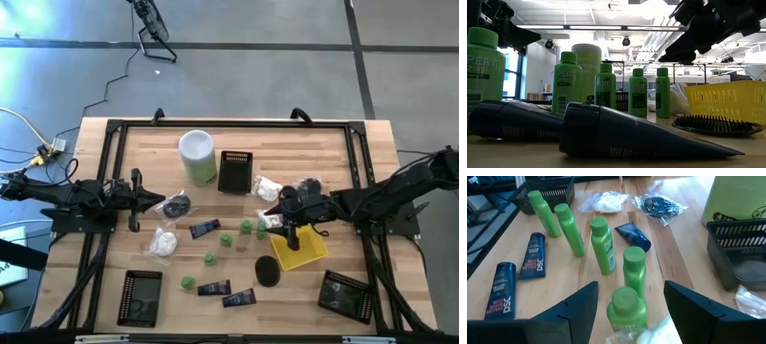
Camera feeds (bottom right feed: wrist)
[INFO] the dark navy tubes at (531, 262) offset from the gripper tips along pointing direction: 16.1 cm
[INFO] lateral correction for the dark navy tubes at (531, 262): left
